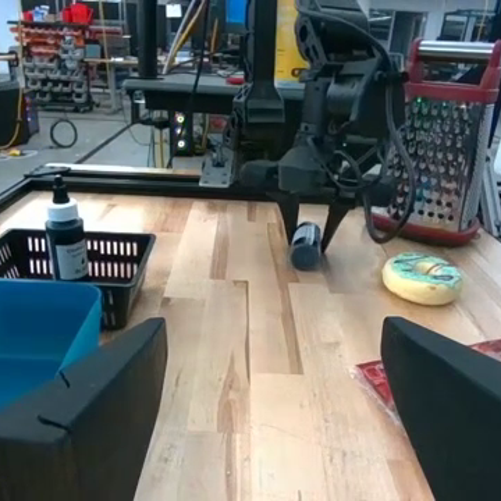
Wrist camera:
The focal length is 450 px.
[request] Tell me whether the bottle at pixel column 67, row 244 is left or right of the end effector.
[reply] left
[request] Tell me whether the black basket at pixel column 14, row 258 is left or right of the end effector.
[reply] left
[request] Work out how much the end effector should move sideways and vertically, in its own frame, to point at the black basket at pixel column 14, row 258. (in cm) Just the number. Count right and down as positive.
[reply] (-23.9, 10.4)
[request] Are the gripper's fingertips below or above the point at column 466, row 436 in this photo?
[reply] above
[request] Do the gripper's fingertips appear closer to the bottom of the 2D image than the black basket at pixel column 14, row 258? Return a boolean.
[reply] true
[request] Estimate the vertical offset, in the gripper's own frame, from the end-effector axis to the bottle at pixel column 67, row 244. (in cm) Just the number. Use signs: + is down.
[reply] 7.8
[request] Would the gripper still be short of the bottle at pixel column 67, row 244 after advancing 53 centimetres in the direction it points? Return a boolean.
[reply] false
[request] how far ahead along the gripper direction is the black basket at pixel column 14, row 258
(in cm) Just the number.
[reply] 33.4
